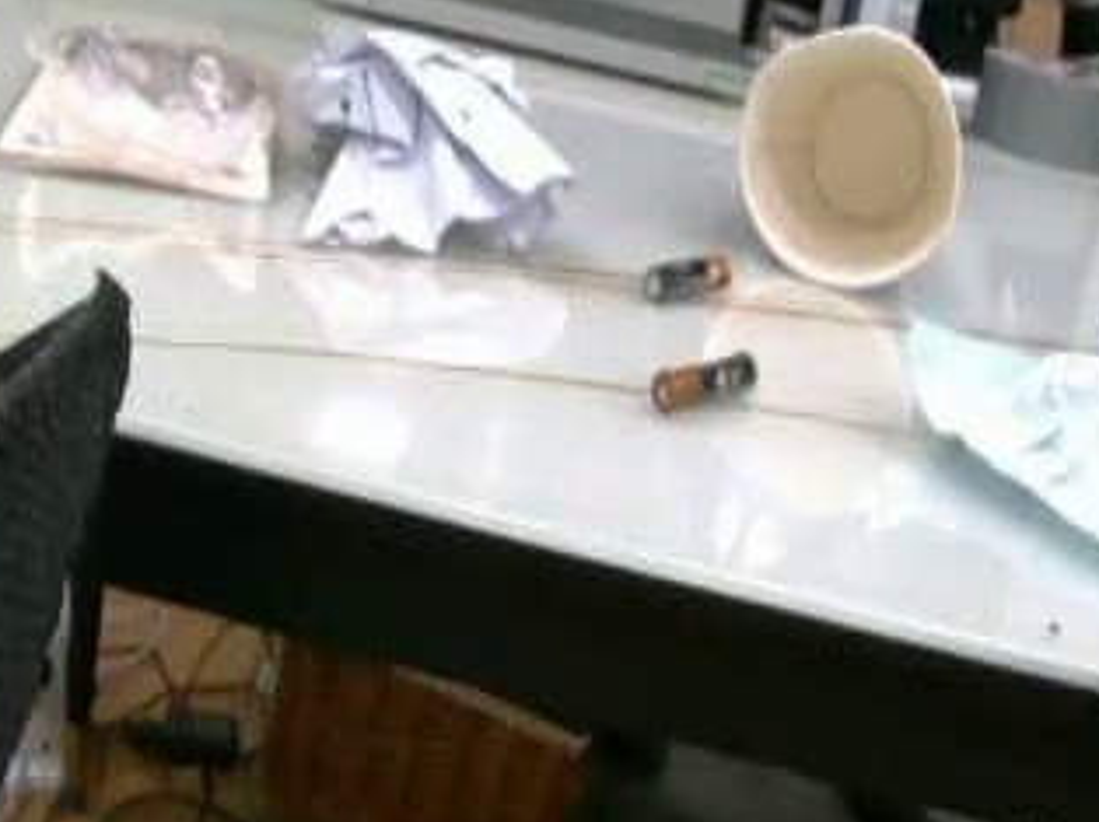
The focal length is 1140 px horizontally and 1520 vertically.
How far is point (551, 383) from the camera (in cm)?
35.3
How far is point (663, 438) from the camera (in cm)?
33.7
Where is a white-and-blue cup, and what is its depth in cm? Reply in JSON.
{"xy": [855, 155], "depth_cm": 48.6}
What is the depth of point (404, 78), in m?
0.445
